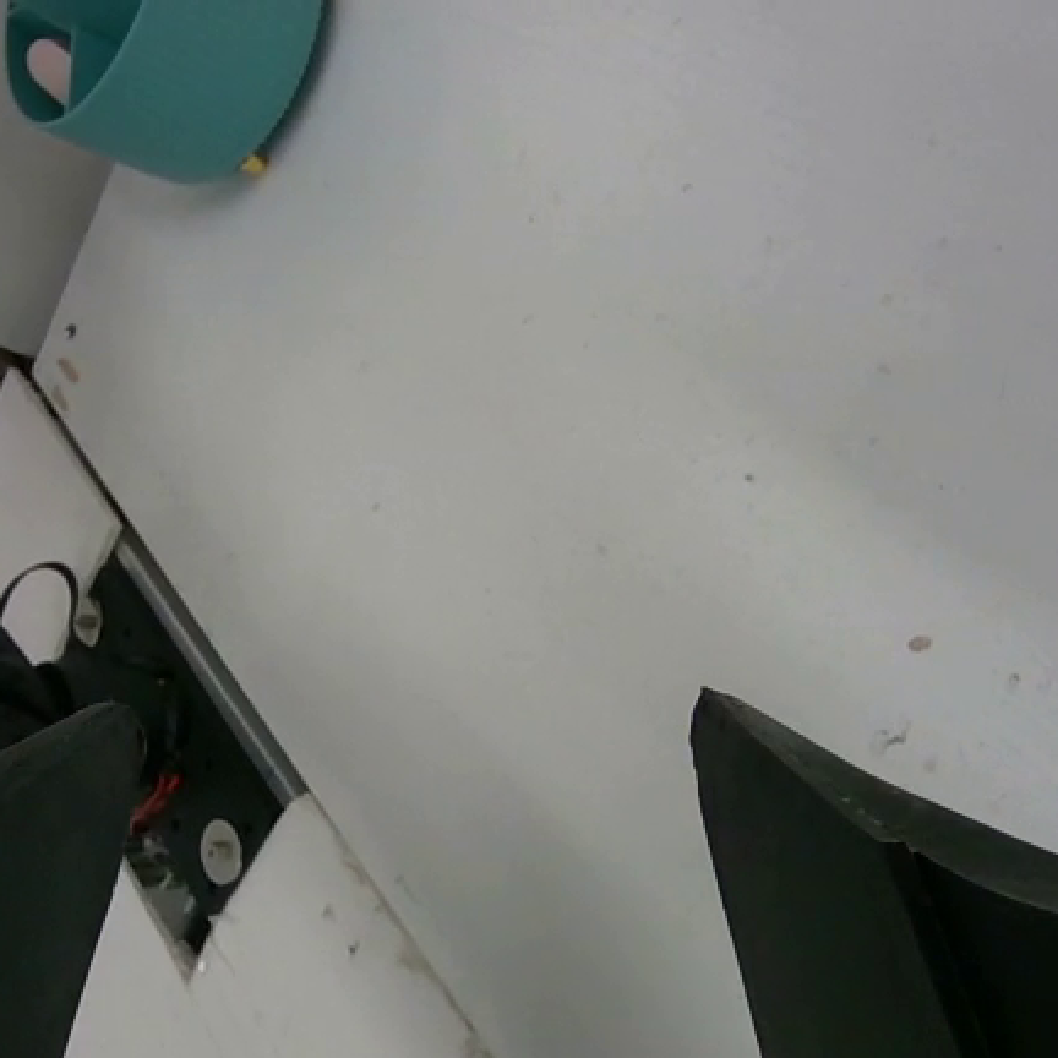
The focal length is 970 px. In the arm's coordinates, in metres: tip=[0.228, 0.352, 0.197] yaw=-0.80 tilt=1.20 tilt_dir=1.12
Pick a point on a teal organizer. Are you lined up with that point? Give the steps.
Teal organizer: pixel (184, 84)
Going straight down, the gripper lands at: (830, 742)
Error right in the image ≈ -0.216 m
Error up in the image ≈ 0.283 m
Image right, in the arm's axes = (cos(yaw), sin(yaw)) = (cos(-0.80), sin(-0.80)) = (0.697, -0.717)
Image up, in the arm's axes = (-sin(yaw), cos(yaw)) = (0.717, 0.697)
Move = error right * image right + error up * image up = -0.216 * (0.697, -0.717) + 0.283 * (0.717, 0.697) = (0.052, 0.352) m
New position = tip + move = (0.228, 0.352) + (0.052, 0.352) = (0.280, 0.704) m
Length of the move = sqrt(0.052^2 + 0.352^2) = 0.356 m
Lined up (within 0.02 m)? 0.356 >= 0.02, so no
